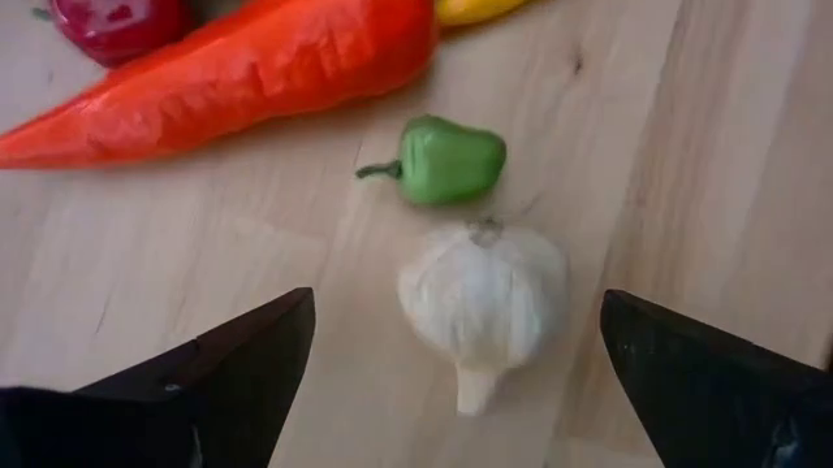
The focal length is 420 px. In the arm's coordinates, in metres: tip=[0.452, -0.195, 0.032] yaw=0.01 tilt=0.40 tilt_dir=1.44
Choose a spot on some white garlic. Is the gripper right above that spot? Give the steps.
White garlic: at (482, 293)
Where the gripper would land: (459, 311)
Error right in the image ≈ 0.005 m
Error up in the image ≈ 0.005 m
Image right, in the arm's axes = (cos(yaw), sin(yaw)) = (cos(0.01), sin(0.01)) = (1.000, 0.010)
Image up, in the arm's axes = (-sin(yaw), cos(yaw)) = (-0.010, 1.000)
Move = error right * image right + error up * image up = 0.005 * (1.000, 0.010) + 0.005 * (-0.010, 1.000) = (0.005, 0.005) m
New position = tip + move = (0.452, -0.195) + (0.005, 0.005) = (0.457, -0.190) m
Length of the move = sqrt(0.005^2 + 0.005^2) = 0.007 m
Lined up (within 0.02 m)? 0.007 < 0.02, so yes
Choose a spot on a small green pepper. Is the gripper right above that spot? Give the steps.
Small green pepper: at (448, 159)
Where the gripper would land: (459, 311)
Error right in the image ≈ -0.002 m
Error up in the image ≈ 0.042 m
Image right, in the arm's axes = (cos(yaw), sin(yaw)) = (cos(0.01), sin(0.01)) = (1.000, 0.010)
Image up, in the arm's axes = (-sin(yaw), cos(yaw)) = (-0.010, 1.000)
Move = error right * image right + error up * image up = -0.002 * (1.000, 0.010) + 0.042 * (-0.010, 1.000) = (-0.002, 0.042) m
New position = tip + move = (0.452, -0.195) + (-0.002, 0.042) = (0.450, -0.153) m
Length of the move = sqrt((-0.002)^2 + 0.042^2) = 0.042 m
Lined up (within 0.02 m)? 0.042 >= 0.02, so no
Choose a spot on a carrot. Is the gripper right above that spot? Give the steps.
Carrot: at (247, 72)
Where the gripper would land: (459, 311)
Error right in the image ≈ -0.056 m
Error up in the image ≈ 0.065 m
Image right, in the arm's axes = (cos(yaw), sin(yaw)) = (cos(0.01), sin(0.01)) = (1.000, 0.010)
Image up, in the arm's axes = (-sin(yaw), cos(yaw)) = (-0.010, 1.000)
Move = error right * image right + error up * image up = -0.056 * (1.000, 0.010) + 0.065 * (-0.010, 1.000) = (-0.057, 0.064) m
New position = tip + move = (0.452, -0.195) + (-0.057, 0.064) = (0.395, -0.131) m
Length of the move = sqrt((-0.057)^2 + 0.064^2) = 0.086 m
Lined up (within 0.02 m)? 0.086 >= 0.02, so no
